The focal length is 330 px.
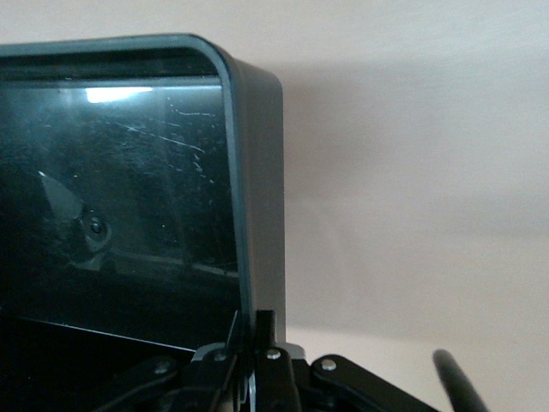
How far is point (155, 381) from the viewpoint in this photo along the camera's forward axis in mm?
102

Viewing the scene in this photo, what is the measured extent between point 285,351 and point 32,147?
0.236 meters

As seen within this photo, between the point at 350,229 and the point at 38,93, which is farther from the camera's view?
the point at 350,229

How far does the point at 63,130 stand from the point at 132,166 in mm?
54

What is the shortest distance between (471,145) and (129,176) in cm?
25.7

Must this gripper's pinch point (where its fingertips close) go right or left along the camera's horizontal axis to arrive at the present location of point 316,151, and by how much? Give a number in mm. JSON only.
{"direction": "right", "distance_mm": 45}

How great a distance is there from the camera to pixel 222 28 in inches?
10.10

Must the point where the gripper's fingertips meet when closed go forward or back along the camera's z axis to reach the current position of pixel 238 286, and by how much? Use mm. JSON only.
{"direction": "forward", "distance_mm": 76}

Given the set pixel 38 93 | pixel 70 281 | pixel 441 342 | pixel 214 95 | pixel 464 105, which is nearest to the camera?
pixel 214 95

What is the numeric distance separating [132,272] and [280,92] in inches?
7.19

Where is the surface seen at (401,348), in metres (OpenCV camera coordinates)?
(0.128, 0.145, 0.338)

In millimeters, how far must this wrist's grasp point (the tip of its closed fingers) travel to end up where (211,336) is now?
110

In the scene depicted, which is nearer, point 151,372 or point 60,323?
point 151,372

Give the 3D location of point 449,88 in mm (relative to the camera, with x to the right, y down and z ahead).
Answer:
(128, -88, 243)

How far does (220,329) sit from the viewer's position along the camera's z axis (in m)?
0.255

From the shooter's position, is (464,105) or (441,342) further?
(441,342)

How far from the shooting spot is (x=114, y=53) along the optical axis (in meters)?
0.118

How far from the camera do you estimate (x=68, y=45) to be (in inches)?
4.44

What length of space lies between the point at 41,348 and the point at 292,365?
0.820 feet

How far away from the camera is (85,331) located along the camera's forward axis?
28.0 centimetres

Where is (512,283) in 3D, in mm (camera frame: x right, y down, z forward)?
(208, 67, 290)

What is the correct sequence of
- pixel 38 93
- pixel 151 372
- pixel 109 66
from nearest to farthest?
pixel 151 372 < pixel 109 66 < pixel 38 93

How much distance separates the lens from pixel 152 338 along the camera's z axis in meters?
0.272

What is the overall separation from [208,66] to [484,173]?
226 mm

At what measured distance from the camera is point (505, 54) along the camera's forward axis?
0.751 ft

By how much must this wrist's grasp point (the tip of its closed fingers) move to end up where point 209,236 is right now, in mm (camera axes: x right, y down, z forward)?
(-37, -39, 73)

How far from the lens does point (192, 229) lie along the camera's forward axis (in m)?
0.238
